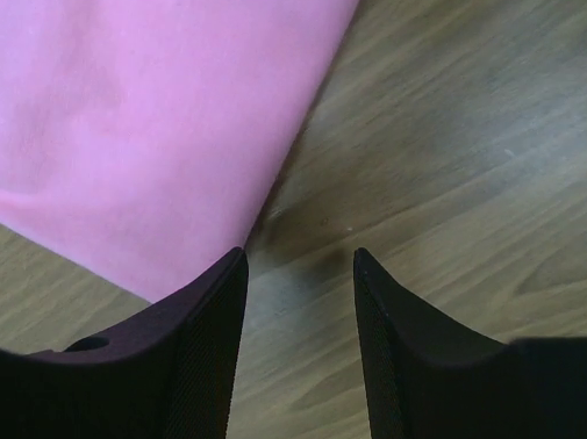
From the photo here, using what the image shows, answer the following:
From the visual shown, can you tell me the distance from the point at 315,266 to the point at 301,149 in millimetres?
43

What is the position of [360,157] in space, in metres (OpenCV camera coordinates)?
(0.023, -0.021, 0.153)

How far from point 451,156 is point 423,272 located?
4.3cm

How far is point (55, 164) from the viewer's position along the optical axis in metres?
0.166

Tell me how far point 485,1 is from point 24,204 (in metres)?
0.172

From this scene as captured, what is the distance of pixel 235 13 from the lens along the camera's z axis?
0.145m

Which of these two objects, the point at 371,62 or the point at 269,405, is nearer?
the point at 371,62

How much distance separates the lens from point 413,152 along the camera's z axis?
0.150m

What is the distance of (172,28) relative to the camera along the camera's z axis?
14.9 cm

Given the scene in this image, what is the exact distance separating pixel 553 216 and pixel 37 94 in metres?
0.184

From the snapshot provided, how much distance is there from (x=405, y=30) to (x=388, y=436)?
11.7 cm

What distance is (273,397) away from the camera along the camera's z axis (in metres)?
0.186

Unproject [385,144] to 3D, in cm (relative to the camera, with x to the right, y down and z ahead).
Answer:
(3.1, -2.5, 15.1)

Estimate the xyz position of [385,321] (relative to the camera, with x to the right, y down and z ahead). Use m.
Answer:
(0.018, 0.020, 0.088)

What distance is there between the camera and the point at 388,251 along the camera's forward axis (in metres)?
0.161

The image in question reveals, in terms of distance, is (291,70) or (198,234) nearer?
(291,70)

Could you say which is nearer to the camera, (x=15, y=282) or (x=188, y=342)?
(x=188, y=342)

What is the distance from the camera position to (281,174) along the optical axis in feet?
0.520

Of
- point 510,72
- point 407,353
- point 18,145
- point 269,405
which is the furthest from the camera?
point 269,405

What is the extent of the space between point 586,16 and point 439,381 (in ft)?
0.454

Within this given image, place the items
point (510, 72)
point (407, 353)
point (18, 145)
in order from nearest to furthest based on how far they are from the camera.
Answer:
point (407, 353) → point (510, 72) → point (18, 145)

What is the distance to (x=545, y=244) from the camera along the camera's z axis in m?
0.153

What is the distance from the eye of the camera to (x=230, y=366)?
0.390ft
